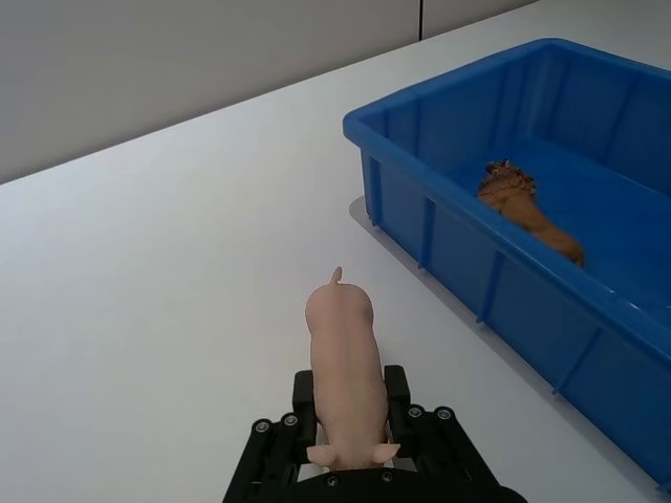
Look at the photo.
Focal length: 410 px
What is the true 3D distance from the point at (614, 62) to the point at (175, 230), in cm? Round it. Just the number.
30
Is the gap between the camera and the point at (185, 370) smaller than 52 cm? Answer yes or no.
Yes.
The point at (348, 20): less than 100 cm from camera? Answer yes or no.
Yes.
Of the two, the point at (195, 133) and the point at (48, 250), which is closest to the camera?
point at (48, 250)
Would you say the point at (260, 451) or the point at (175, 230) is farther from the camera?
point at (175, 230)
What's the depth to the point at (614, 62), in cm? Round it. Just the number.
25
